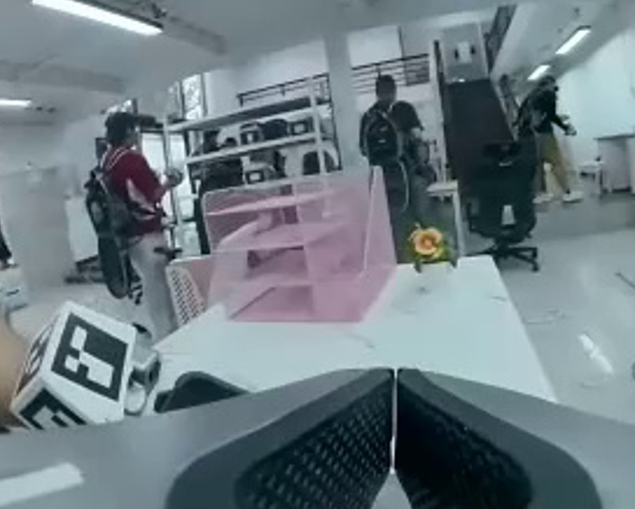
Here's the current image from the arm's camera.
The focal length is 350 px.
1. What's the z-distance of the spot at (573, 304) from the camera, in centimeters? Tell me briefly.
From the viewpoint of this photo, the spot at (573, 304) is 189.8 cm away.
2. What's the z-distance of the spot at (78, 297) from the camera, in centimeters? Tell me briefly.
From the viewpoint of this photo, the spot at (78, 297) is 478.9 cm away.
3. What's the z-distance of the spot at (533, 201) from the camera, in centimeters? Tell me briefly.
From the viewpoint of this photo, the spot at (533, 201) is 235.7 cm away.
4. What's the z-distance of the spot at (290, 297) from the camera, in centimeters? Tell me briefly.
From the viewpoint of this photo, the spot at (290, 297) is 81.2 cm away.
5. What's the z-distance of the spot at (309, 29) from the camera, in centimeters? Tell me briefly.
From the viewpoint of this photo, the spot at (309, 29) is 362.8 cm away.
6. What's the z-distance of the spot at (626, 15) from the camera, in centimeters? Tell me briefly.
From the viewpoint of this photo, the spot at (626, 15) is 254.0 cm away.
